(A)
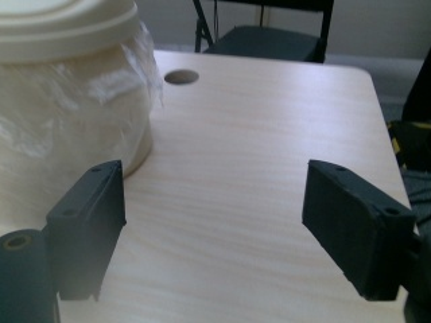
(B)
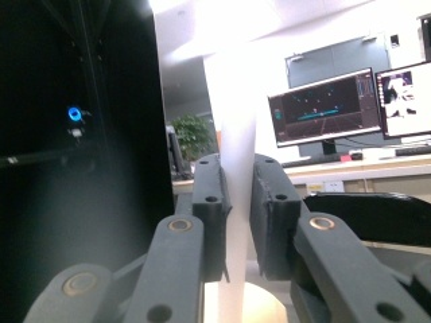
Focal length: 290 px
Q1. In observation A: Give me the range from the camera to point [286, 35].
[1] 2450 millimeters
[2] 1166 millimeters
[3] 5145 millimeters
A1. [2]

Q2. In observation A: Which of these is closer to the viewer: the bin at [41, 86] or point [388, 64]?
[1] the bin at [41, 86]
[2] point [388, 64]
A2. [1]

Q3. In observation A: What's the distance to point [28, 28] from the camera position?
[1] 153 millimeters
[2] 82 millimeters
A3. [1]

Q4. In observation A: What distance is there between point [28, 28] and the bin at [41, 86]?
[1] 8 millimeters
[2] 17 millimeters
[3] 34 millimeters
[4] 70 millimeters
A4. [3]

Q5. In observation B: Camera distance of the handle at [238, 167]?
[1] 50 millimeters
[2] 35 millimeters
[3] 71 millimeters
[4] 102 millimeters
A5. [4]

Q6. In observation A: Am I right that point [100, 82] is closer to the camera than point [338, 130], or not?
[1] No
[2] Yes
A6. [2]

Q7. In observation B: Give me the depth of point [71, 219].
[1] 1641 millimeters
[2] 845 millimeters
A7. [1]

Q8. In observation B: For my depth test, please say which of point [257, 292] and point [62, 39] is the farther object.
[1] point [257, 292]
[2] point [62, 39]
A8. [2]

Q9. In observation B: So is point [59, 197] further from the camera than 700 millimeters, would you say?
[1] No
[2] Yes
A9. [2]

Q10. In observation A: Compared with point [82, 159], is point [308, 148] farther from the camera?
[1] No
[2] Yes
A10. [2]

